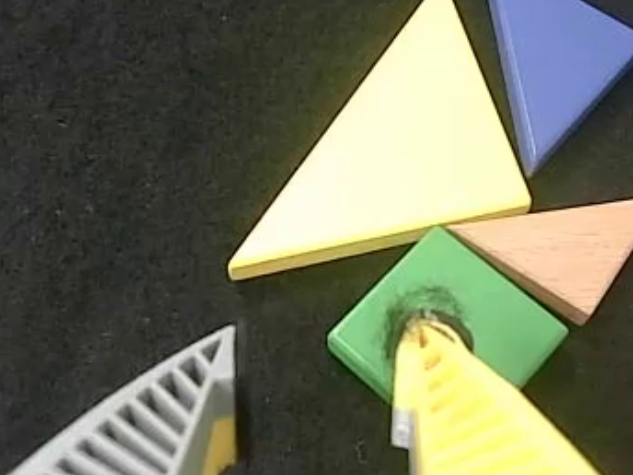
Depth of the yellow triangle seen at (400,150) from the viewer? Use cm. 18.9 cm
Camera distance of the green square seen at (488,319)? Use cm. 17.0 cm
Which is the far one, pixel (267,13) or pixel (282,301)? pixel (267,13)
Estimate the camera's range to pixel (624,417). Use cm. 17.1 cm
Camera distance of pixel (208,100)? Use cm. 20.6 cm
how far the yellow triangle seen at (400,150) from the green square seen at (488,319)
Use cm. 4.4 cm
